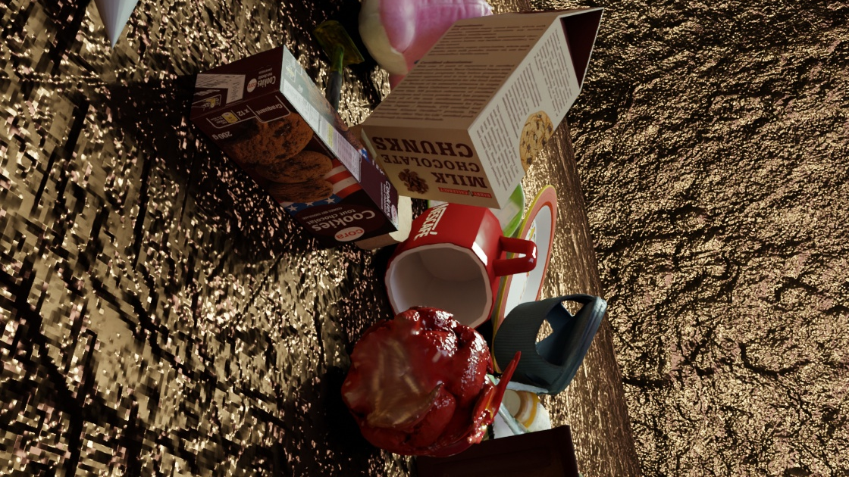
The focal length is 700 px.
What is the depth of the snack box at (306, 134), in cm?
40.4
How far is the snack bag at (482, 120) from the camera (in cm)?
54.1
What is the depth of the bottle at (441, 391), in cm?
43.9
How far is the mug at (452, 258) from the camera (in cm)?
56.9
